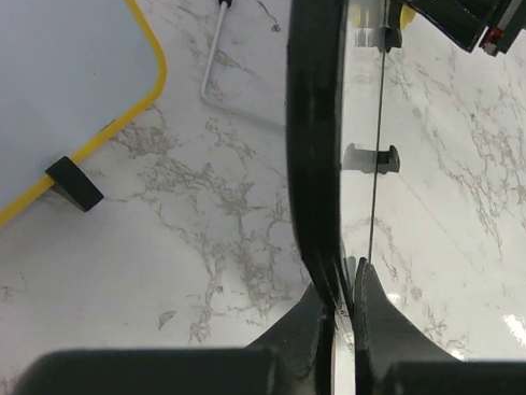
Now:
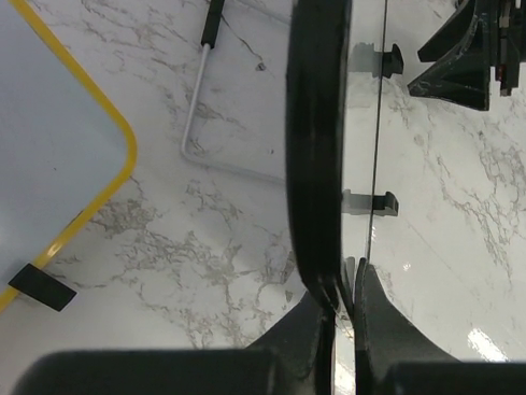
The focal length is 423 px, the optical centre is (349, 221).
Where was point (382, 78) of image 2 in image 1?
[384, 52]
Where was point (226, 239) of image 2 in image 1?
[240, 175]
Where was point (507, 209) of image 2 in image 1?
[497, 186]
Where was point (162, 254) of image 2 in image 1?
[181, 180]
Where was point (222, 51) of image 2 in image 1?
[240, 9]
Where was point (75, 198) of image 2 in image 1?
[109, 106]
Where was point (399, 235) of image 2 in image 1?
[399, 195]
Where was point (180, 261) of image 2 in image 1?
[197, 188]
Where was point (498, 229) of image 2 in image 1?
[489, 203]
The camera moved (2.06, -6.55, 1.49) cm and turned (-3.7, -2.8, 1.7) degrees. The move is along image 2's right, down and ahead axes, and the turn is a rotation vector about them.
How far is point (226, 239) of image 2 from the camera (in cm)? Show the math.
Same point in image 1: (240, 175)
Lens distortion: small
Corrected for the turn = (240, 175) rotated by (3.7, 2.8, -1.7) degrees = (259, 151)
Shift in y = 151 − 239 = -88 px
Pixels from centre = 151 − 221 = -70 px
Depth = (focal length × move down − pixels from centre × move ahead) / shift = (423 × (-6.55) − (-70) × 1.49) / (-88) = (-2770.65 − (-104.3)) / (-88) = -2666.35 / (-88) = 30.3 cm
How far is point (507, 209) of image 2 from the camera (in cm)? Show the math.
Same point in image 1: (497, 186)
Lens distortion: small
Corrected for the turn = (497, 186) rotated by (3.7, 2.8, -1.7) degrees = (520, 153)
Shift in y = 153 − 209 = -56 px
Pixels from centre = 153 − 221 = -68 px
Depth = (focal length × move down − pixels from centre × move ahead) / shift = (423 × (-6.55) − (-68) × 1.49) / (-56) = (-2770.65 − (-101.32)) / (-56) = -2669.33 / (-56) = 47.7 cm
